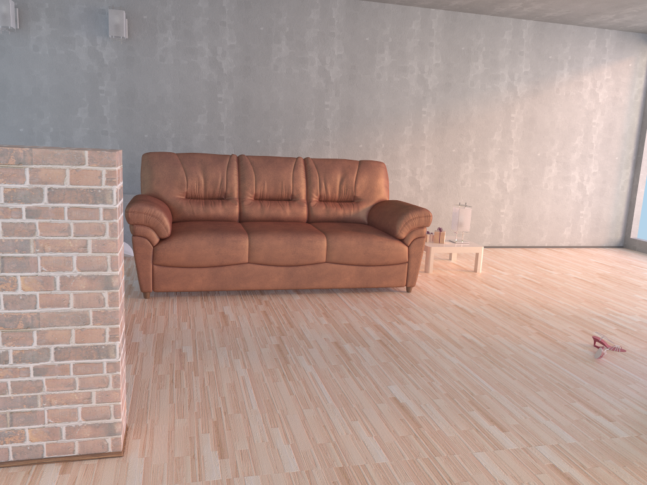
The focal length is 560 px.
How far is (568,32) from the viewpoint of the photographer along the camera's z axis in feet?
20.0

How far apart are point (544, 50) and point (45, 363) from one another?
233 inches

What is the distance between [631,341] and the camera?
3426 mm

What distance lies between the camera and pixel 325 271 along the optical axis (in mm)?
4061

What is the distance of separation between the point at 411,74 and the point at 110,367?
185 inches

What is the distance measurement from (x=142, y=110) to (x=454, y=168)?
3.24 m

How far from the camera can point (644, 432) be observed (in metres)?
2.32

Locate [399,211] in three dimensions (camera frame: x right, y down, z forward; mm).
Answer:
(577, -232, 4244)

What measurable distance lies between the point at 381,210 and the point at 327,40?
6.52 feet

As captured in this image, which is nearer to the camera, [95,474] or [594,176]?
[95,474]

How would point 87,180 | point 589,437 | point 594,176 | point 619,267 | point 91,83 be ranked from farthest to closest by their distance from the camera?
point 594,176 → point 619,267 → point 91,83 → point 589,437 → point 87,180

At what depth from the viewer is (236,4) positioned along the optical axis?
520cm

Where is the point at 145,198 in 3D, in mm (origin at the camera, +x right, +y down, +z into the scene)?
(-1257, -309, 3945)

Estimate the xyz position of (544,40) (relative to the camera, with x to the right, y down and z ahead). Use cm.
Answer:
(239, -218, 604)

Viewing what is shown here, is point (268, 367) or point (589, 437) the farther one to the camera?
point (268, 367)

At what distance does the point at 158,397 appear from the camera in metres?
2.41

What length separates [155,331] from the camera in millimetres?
3200

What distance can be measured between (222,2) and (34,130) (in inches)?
80.4

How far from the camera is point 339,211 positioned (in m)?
4.62

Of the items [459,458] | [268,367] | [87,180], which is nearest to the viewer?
[87,180]

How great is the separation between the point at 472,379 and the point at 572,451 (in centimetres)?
67

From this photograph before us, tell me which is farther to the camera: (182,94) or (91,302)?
(182,94)

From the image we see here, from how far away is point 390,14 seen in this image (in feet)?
18.3
